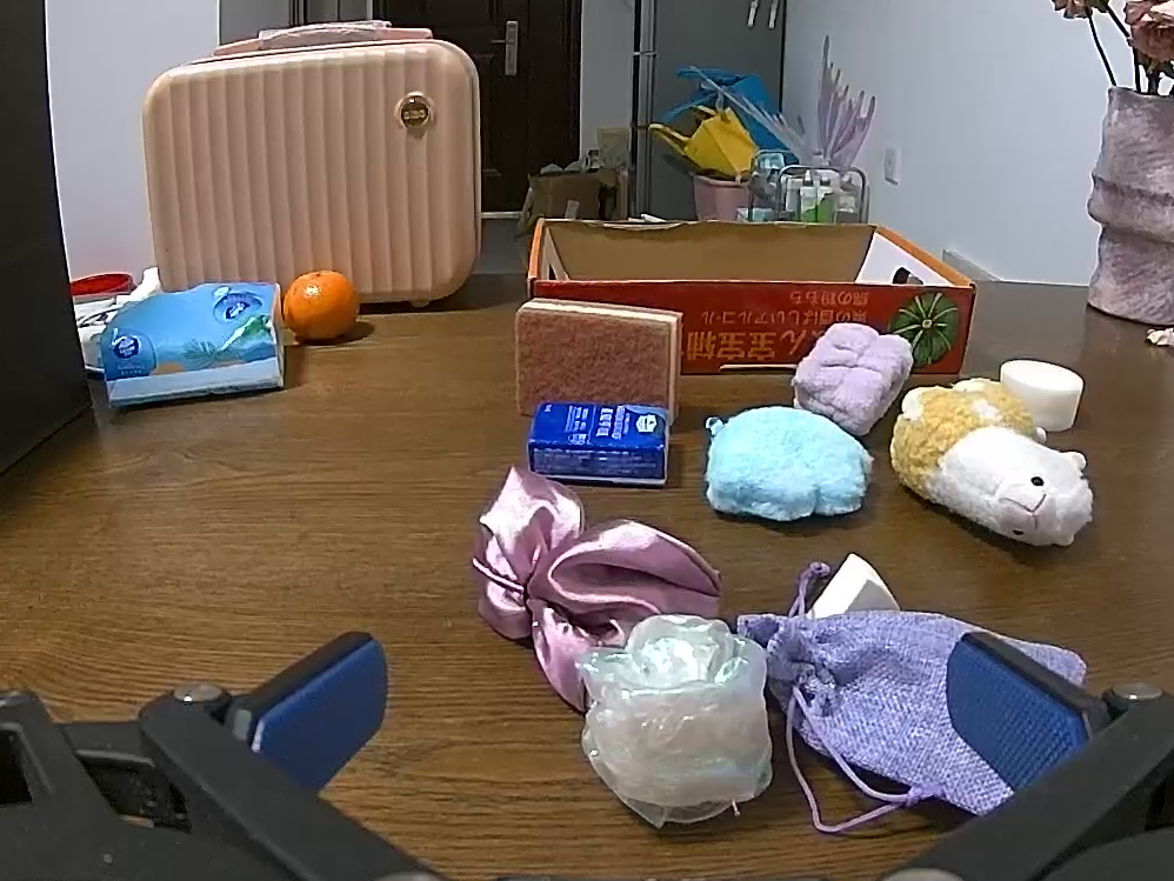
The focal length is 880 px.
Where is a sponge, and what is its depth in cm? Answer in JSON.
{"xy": [579, 352], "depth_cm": 52.8}
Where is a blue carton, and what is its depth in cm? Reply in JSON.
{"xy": [579, 441], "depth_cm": 46.6}
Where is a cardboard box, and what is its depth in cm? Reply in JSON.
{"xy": [755, 293], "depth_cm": 60.4}
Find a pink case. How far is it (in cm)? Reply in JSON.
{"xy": [305, 149], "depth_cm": 67.6}
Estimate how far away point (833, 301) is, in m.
0.61
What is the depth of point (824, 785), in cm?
28.1
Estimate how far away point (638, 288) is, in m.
0.59
